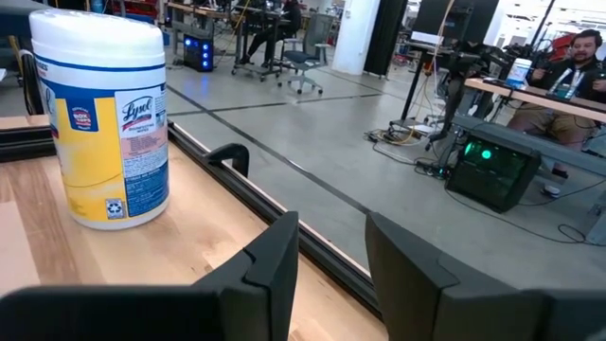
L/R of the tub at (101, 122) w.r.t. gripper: left
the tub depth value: 28 cm
